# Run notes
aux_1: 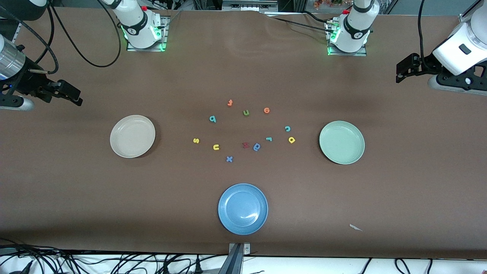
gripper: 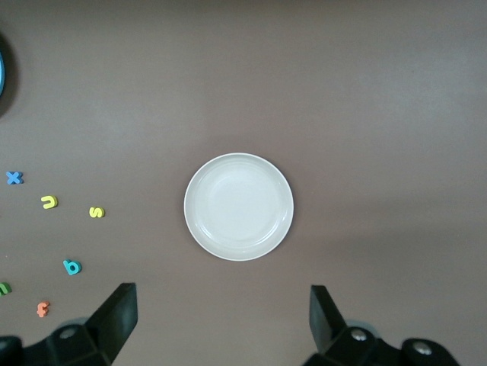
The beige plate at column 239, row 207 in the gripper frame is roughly 20 centimetres across.
